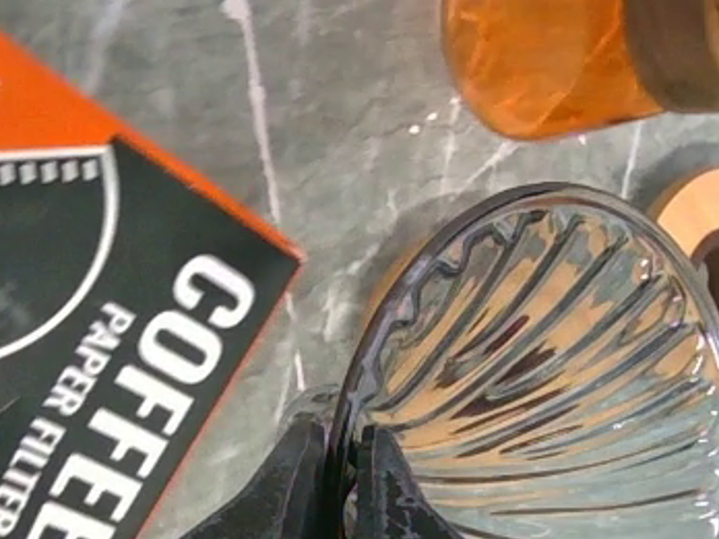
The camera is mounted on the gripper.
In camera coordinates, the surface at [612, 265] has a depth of 6.9 in.
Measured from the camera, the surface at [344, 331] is 15.2 in away.
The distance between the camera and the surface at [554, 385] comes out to 6.9 in.
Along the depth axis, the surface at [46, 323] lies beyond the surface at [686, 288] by 3.7 in.
